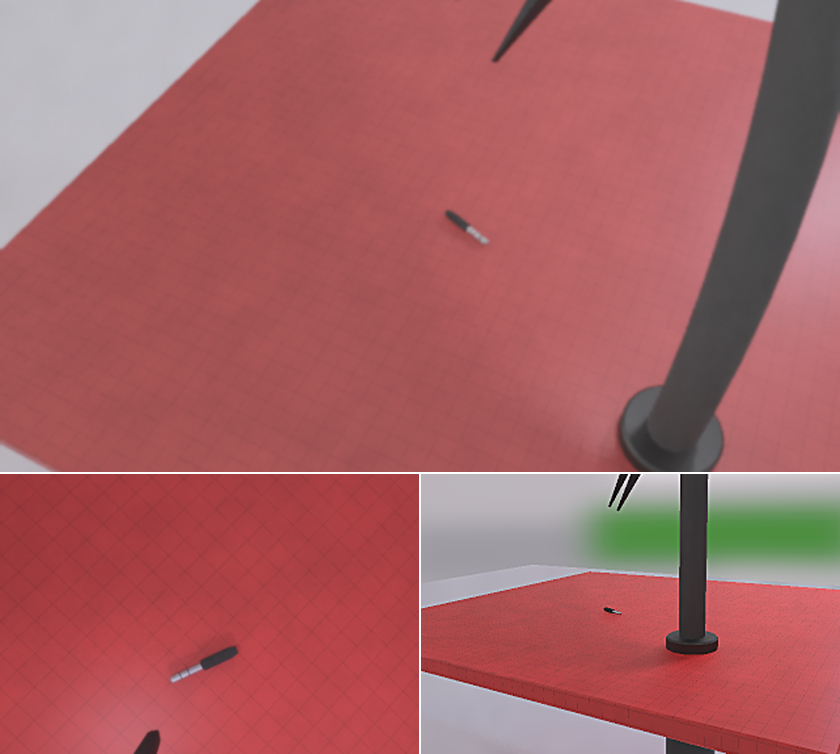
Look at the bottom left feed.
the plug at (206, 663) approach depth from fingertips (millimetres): 203
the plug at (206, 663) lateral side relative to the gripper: left
